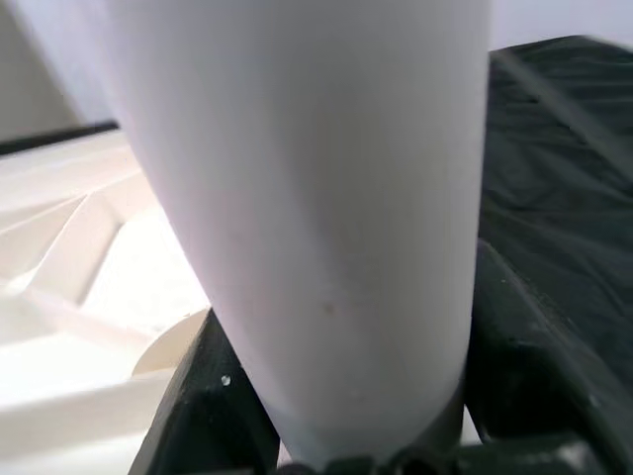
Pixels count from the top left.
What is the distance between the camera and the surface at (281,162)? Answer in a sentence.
The distance from the camera to the surface at (281,162) is 4.8 cm.
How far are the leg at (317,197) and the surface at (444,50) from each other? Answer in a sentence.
A string stretched from the leg at (317,197) to the surface at (444,50) would measure 2.3 cm.
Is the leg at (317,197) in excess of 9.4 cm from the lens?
No.
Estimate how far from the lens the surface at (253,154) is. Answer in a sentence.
The camera is separated from the surface at (253,154) by 4.8 cm.
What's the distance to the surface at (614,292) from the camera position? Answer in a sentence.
The estimated depth of the surface at (614,292) from the camera is 20.3 cm.
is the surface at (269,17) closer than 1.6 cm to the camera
No.
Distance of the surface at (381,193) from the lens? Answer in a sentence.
The surface at (381,193) has a depth from the camera of 5.2 cm.
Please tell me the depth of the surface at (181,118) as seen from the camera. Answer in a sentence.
From the lens, the surface at (181,118) is about 4.8 cm away.
